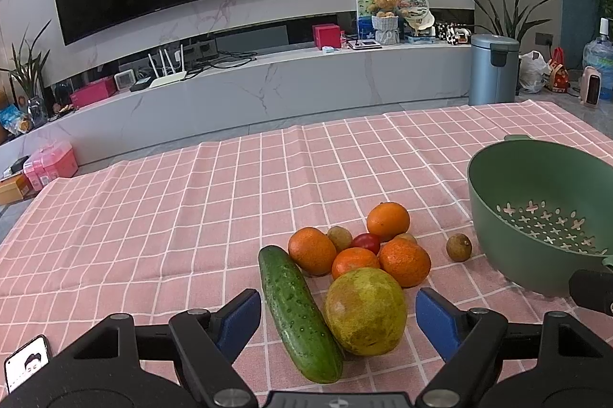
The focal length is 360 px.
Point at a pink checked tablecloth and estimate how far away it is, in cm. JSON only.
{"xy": [146, 235], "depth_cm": 41.5}
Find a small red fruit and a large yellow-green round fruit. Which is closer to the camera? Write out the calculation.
Small red fruit: pixel (367, 243), depth ≈ 34.1 cm
Large yellow-green round fruit: pixel (366, 312), depth ≈ 23.5 cm
Depths: 23.5 < 34.1
Closer: large yellow-green round fruit
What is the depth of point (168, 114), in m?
1.611
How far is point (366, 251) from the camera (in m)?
0.314
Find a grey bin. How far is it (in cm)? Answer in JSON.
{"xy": [494, 69], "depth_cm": 144.7}
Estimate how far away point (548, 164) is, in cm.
35.9
